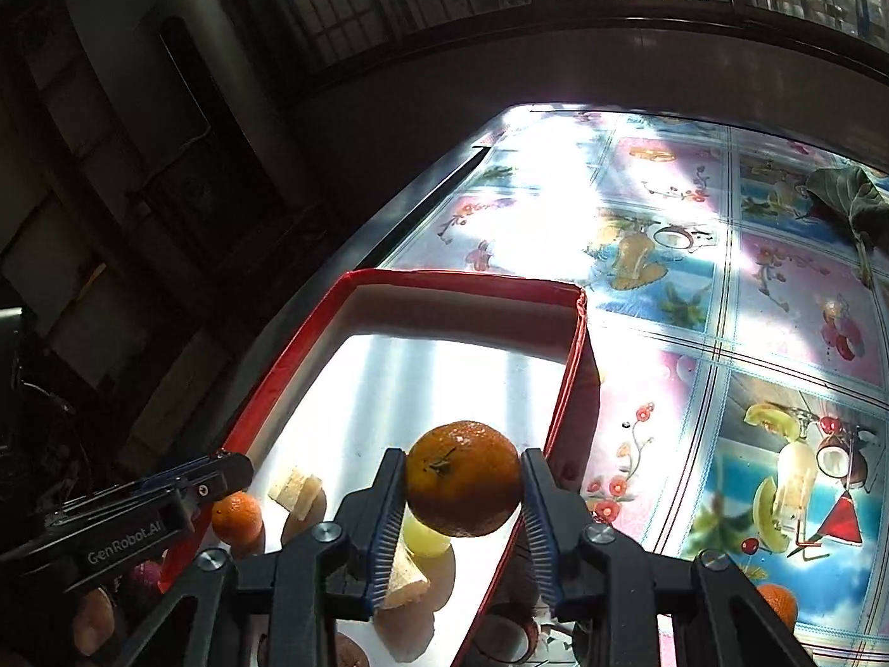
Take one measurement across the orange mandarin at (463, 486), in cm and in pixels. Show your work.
Real size ≈ 3.5 cm
Opposite edges: (461, 420), (466, 537)
Apparent size = √((466 - 461)² + (537 - 420)²) = 117 px
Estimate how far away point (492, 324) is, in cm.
26.3
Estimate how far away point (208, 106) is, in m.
1.133
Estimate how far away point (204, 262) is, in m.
1.315
